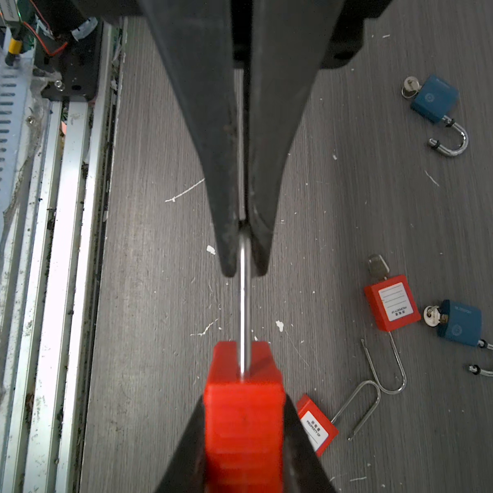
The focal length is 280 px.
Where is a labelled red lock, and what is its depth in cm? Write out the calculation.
Pixel: (389, 295)
Endpoints: (372, 311), (412, 296)
Apparent span = sqrt((412 - 372)**2 + (311 - 296)**2) = 43 px
Actual span ~ 4.3 cm
Depth = focal length * actual span / apparent span = 280 * 4.3 / 43 = 28.0 cm
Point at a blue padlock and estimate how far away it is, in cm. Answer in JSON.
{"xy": [454, 317], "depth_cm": 28.5}
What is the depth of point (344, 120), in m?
0.337
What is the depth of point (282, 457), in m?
0.071
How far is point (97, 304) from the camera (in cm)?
29.5
